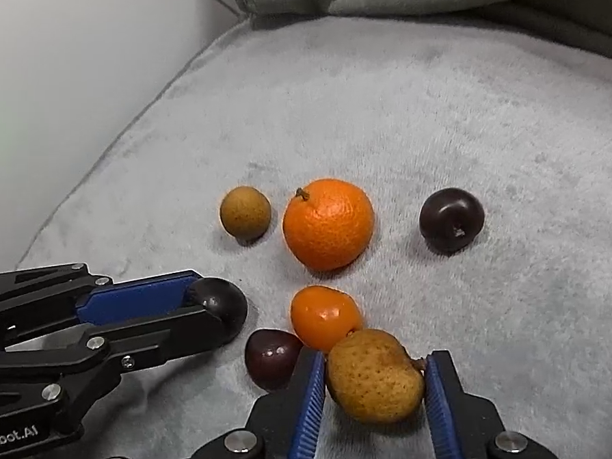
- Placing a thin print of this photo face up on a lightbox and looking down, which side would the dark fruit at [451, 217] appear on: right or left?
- Right.
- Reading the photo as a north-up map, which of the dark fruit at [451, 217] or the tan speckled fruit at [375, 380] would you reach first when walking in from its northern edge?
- The dark fruit.
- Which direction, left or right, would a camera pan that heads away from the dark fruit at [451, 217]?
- Left.
